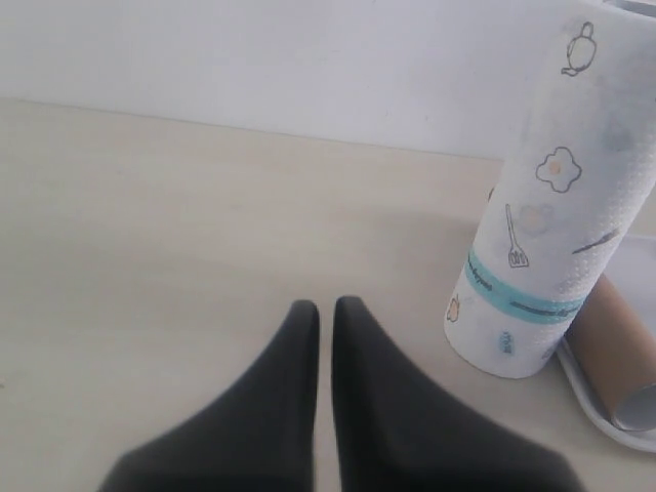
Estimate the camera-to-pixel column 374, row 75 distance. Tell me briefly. Depth: 24.9 inches.
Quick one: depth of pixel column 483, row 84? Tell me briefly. Roughly 25.0 inches.
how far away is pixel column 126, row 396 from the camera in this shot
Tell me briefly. Estimated at 12.1 inches.
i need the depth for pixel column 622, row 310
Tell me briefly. Around 14.3 inches.
